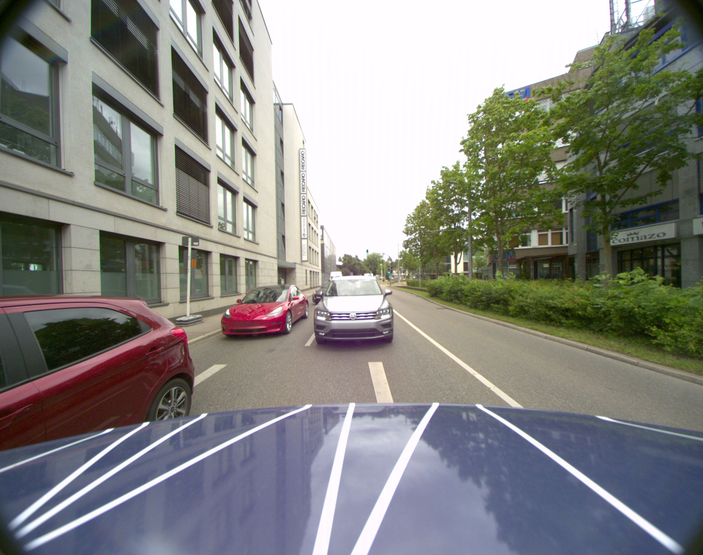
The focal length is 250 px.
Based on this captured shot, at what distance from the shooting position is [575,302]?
6.44 meters

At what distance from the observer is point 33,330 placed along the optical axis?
65.0 inches

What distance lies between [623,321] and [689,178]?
12541 millimetres

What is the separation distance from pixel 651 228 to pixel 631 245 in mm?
1196

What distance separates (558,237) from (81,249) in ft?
111

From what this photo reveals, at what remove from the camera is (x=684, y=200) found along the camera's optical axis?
37.3 ft

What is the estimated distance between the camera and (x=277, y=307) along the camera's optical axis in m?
7.39

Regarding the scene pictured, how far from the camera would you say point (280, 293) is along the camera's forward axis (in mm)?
8437

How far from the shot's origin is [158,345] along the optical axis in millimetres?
2530

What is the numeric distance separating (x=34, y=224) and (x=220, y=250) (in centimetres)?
670

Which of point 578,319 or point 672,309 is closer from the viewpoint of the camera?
point 672,309

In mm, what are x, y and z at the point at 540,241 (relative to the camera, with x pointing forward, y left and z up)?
(25777, -19582, 4091)

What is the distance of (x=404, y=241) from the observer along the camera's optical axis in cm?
3965

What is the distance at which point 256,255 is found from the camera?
1569cm

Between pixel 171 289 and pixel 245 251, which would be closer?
pixel 171 289

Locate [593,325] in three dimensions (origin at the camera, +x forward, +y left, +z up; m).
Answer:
(6.19, -6.04, -1.12)

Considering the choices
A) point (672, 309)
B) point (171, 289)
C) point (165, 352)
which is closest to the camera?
point (165, 352)

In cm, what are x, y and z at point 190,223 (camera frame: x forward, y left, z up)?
(938, 618, 216)

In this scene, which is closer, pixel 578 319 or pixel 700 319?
pixel 700 319

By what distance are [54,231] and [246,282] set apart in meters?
9.35

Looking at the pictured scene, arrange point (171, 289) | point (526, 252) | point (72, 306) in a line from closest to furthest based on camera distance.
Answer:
point (72, 306), point (171, 289), point (526, 252)

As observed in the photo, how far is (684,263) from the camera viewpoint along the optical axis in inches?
451

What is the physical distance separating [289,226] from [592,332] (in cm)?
2536
